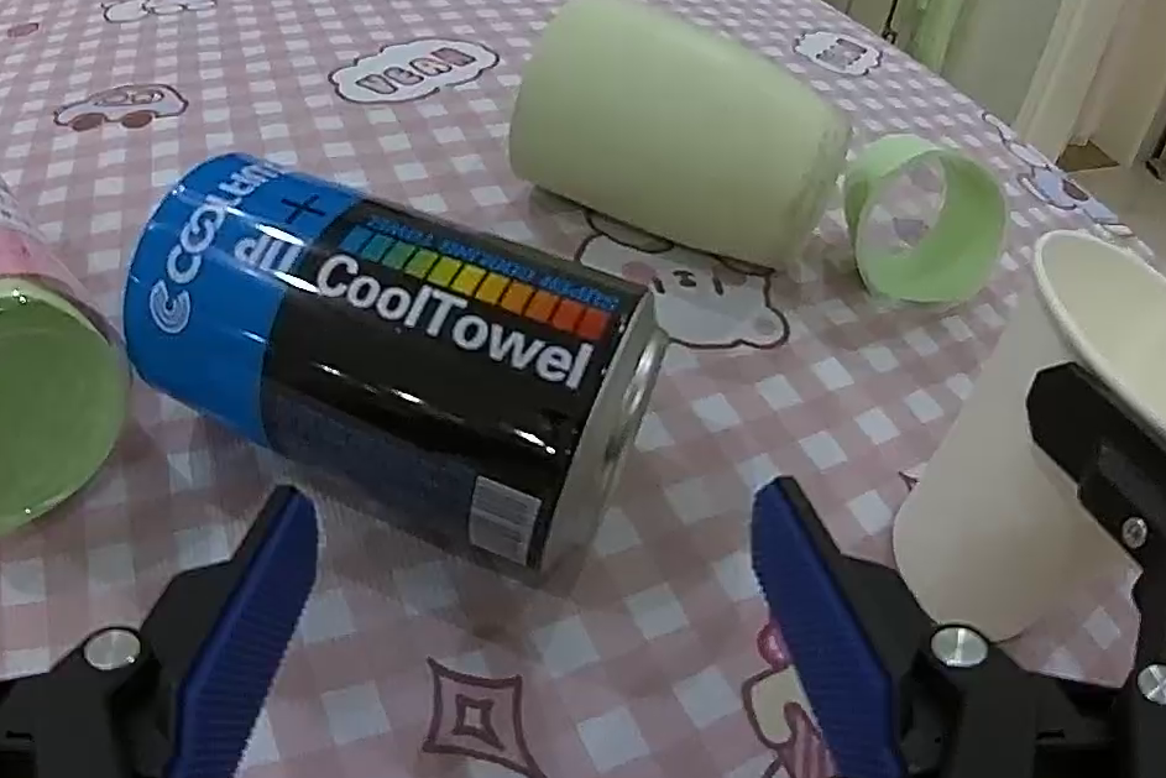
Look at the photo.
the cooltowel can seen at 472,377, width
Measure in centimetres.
~5.7 cm
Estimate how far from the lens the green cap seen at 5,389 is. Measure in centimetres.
~13.3 cm
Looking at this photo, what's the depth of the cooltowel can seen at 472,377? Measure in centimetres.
~13.6 cm
